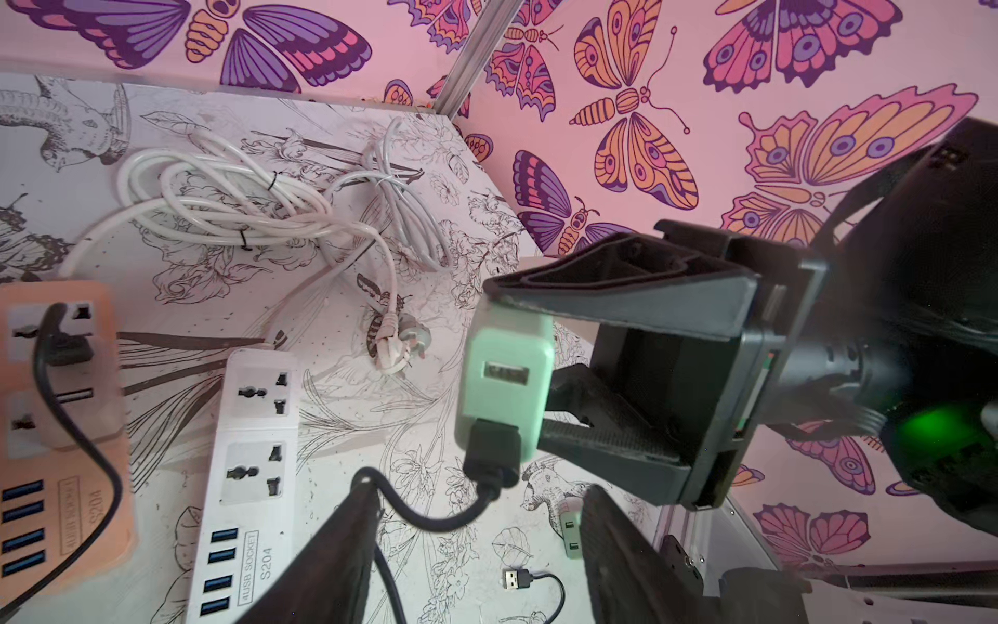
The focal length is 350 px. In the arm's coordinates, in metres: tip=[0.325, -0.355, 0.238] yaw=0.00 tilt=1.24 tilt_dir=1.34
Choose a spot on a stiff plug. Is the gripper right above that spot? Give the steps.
Stiff plug: pixel (491, 455)
Going straight down, the gripper lands at: (483, 504)
Offset right in the image ≈ -0.003 m
Offset up in the image ≈ 0.009 m
Image right, in the arm's axes = (cos(yaw), sin(yaw)) = (cos(0.00), sin(0.00)) = (1.000, 0.000)
Image up, in the arm's axes = (-sin(yaw), cos(yaw)) = (0.000, 1.000)
Move = offset right × image right + offset up × image up = -0.003 × (1.000, 0.000) + 0.009 × (0.000, 1.000) = (-0.003, 0.009) m
Goal = tip + move = (0.325, -0.355) + (-0.003, 0.009) = (0.322, -0.346) m
Distance to move = √((-0.003)² + 0.009²) = 0.009 m
Lined up (within 0.02 m)? 0.009 < 0.02, so yes
